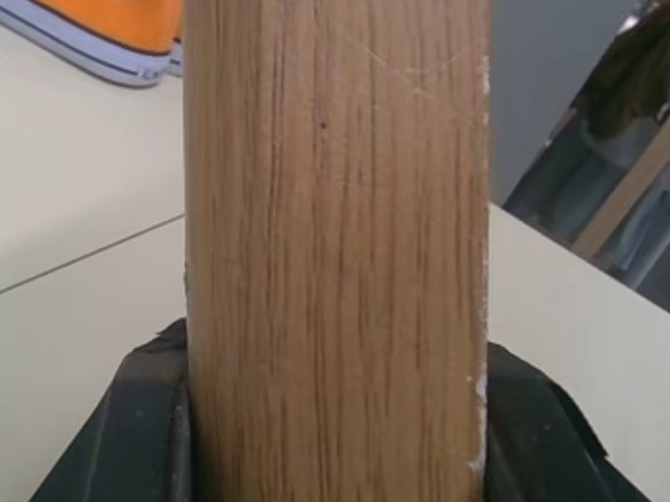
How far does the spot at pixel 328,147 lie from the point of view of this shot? About 7 cm
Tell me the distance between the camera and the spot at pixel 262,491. About 7 cm
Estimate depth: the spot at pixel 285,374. About 7 cm
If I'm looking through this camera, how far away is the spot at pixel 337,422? About 7 cm
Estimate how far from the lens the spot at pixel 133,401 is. About 7 cm
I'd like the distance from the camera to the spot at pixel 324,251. About 7 cm
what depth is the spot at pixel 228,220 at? About 8 cm
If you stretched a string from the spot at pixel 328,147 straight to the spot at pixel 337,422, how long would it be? About 3 cm
